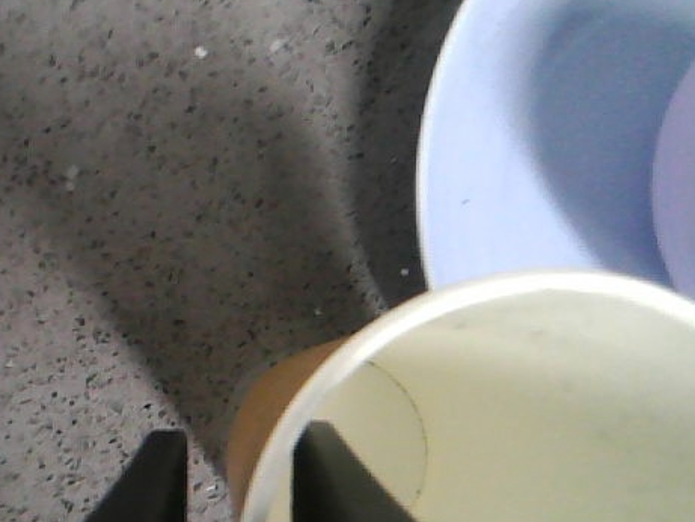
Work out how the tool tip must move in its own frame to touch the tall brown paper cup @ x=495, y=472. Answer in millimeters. Right 60 millimeters, then down 31 millimeters, then forward 44 millimeters
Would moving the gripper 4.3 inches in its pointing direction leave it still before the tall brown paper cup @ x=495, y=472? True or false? False
